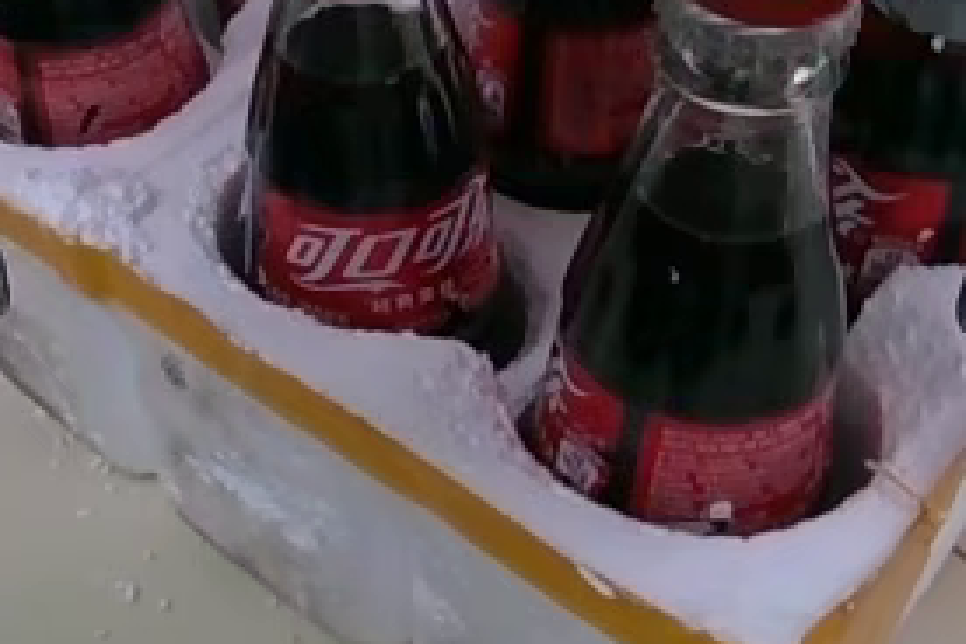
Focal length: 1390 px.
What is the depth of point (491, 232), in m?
0.289
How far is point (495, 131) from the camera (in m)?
0.323
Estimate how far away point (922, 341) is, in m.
0.253
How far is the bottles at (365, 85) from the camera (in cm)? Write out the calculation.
Real size ≈ 4.5 cm
Opposite edges: (246, 111), (472, 63)
Apparent size = √((472 - 246)² + (111 - 63)²) = 231 px
Depth = focal length · real size / apparent size = 1390 · 4.5 / 231 = 27.1 cm
